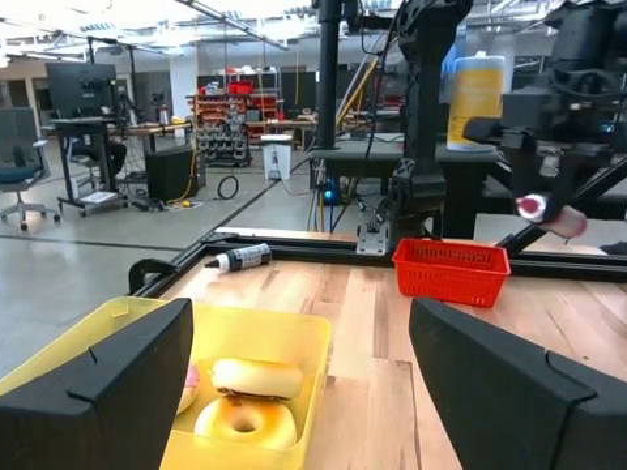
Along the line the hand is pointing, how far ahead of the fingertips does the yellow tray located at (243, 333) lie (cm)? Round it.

Approximately 30 centimetres

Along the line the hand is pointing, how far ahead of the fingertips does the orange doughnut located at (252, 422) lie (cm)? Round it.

Approximately 18 centimetres

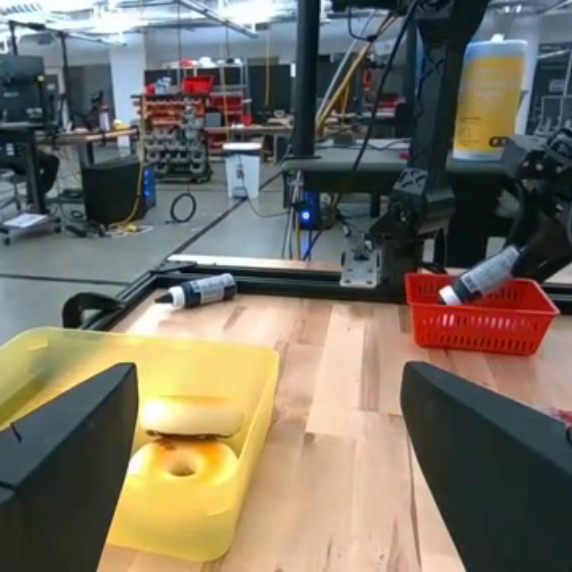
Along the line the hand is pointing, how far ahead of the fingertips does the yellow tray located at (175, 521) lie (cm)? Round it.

Approximately 15 centimetres

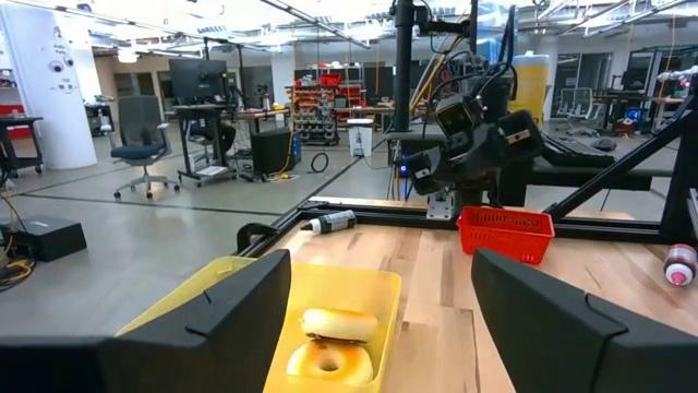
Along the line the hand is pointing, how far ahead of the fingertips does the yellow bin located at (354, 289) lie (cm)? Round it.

Approximately 29 centimetres

